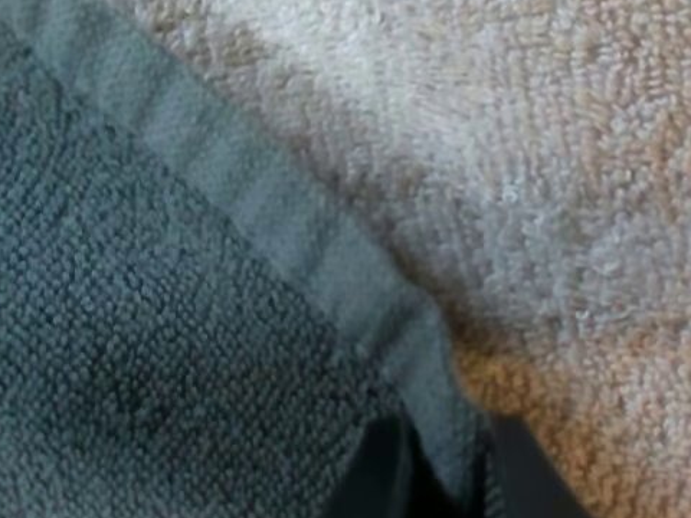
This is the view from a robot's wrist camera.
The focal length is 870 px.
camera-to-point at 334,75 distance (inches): 5.4
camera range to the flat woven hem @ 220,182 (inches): 5.4
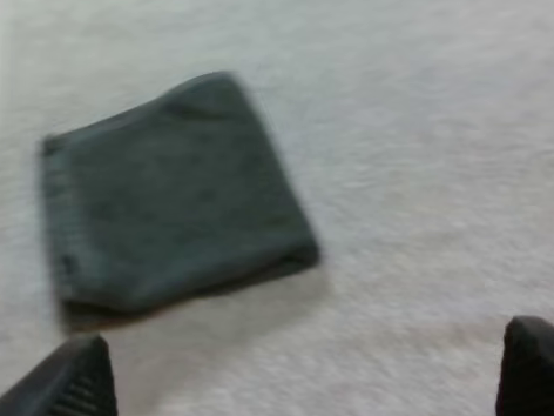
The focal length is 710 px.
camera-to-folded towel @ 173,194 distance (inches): 16.3
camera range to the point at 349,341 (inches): 14.4
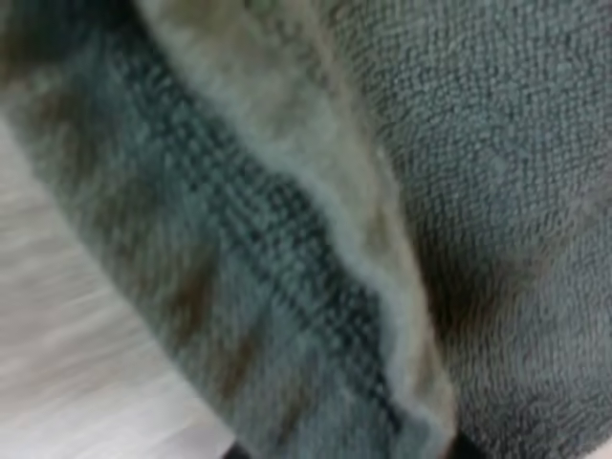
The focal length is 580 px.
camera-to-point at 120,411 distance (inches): 4.9
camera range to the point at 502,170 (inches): 4.5
